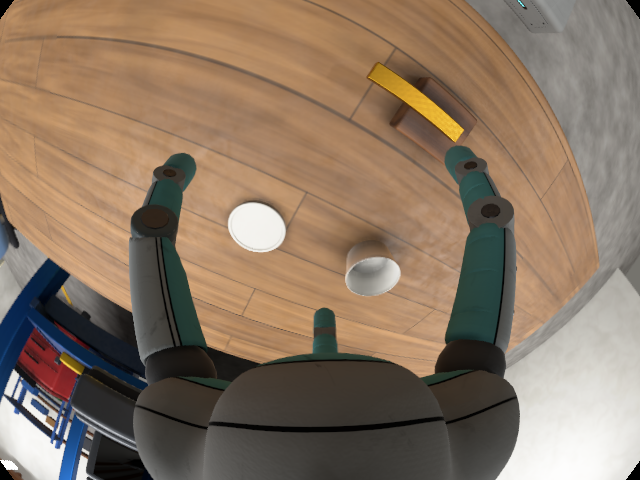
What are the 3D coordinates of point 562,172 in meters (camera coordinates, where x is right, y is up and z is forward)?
(0.548, 0.152, 0.308)

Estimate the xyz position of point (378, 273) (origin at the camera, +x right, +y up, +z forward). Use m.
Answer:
(0.118, -0.067, 0.458)

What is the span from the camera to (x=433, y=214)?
38.7 cm

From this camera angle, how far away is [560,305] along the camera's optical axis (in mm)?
646

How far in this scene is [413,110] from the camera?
0.835ft

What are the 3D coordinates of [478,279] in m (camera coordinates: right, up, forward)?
(0.051, -0.013, 0.063)

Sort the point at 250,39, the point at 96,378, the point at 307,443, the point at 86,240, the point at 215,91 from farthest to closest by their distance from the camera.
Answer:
the point at 96,378, the point at 86,240, the point at 215,91, the point at 250,39, the point at 307,443

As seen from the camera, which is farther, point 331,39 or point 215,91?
point 215,91

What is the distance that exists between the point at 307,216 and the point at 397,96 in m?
0.237

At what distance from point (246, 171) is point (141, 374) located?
2.226m

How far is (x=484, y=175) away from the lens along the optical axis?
3.76 inches

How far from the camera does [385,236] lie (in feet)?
1.368

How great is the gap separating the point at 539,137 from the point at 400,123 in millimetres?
319

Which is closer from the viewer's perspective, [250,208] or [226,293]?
[250,208]

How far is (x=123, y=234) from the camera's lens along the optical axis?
0.413 m

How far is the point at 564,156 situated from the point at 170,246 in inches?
25.76

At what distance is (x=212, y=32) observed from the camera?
0.209m

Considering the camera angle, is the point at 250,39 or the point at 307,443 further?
the point at 250,39

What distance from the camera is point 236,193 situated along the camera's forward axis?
365 millimetres

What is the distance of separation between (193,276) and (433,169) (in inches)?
21.15

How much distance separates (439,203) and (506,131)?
0.189 metres

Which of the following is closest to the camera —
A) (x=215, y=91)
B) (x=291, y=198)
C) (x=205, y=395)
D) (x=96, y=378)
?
(x=205, y=395)

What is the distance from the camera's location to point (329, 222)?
40.0cm
